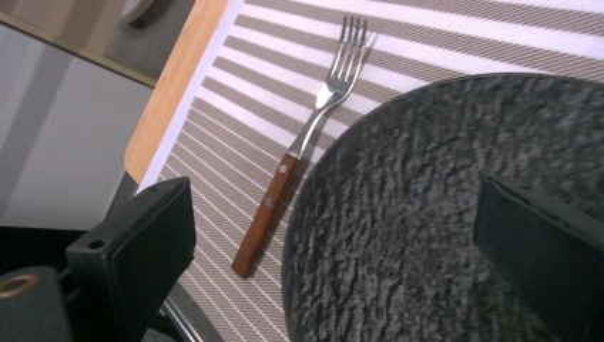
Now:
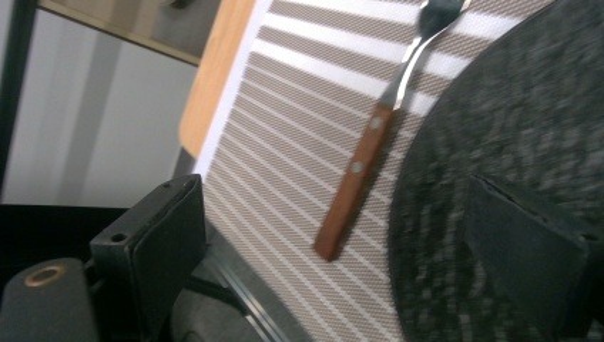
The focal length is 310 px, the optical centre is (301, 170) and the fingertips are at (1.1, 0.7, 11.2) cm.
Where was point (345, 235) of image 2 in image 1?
[259, 256]
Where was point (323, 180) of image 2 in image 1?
[245, 210]
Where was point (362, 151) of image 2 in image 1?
[272, 190]
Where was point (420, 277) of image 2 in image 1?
[305, 289]
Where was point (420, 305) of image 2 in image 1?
[304, 310]
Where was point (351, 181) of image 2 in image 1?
[263, 213]
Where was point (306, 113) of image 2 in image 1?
[237, 154]
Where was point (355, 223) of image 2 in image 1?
[268, 246]
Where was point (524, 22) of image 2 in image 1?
[383, 106]
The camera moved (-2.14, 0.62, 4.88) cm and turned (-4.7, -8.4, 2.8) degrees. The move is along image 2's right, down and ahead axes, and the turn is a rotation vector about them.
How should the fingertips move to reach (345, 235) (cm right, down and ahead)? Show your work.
Same point in image 1: (259, 256)
Lens distortion: small
Corrected for the turn = (259, 256) rotated by (4.7, 8.4, -2.8) degrees = (309, 229)
Disparity in x = 309 − 345 = -36 px
Pixels from centre = 309 − 301 = 8 px
Depth = (focal length × move right − pixels from centre × move ahead) / disparity = (310 × (-2.14) − 8 × 4.88) / (-36) = (-663.4 − 39.04) / (-36) = -702.44 / (-36) = 19.5 cm
Right of the camera = (x − centre x) × depth / focal length = (345 − 301) × 19.5 / 310 = 2.8 cm
Down from the camera = (y − centre y) × depth / focal length = (235 − 170) × 19.5 / 310 = 4.1 cm
From the fingertips = (right, down, depth) − fingertips = (2.8, 4.1, 19.5) − (1.1, 0.7, 11.2) = (1.7, 3.4, 8.3) cm
Between the fingers? no
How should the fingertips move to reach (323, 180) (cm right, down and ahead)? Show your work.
Same point in image 1: (245, 210)
Lens distortion: small
Corrected for the turn = (245, 210) rotated by (4.7, 8.4, -2.8) degrees = (293, 185)
Disparity in x = 293 − 323 = -30 px
Pixels from centre = 293 − 301 = -8 px
Depth = (focal length × move right − pixels from centre × move ahead) / disparity = (310 × (-2.14) − (-8) × 4.88) / (-30) = (-663.4 − (-39.04)) / (-30) = -624.36 / (-30) = 20.8 cm
Right of the camera = (x − centre x) × depth / focal length = (323 − 301) × 20.8 / 310 = 1.5 cm
Down from the camera = (y − centre y) × depth / focal length = (180 − 170) × 20.8 / 310 = 0.7 cm
From the fingertips = (right, down, depth) − fingertips = (1.5, 0.7, 20.8) − (1.1, 0.7, 11.2) = (0.4, 0.0, 9.6) cm
Between the fingers? no
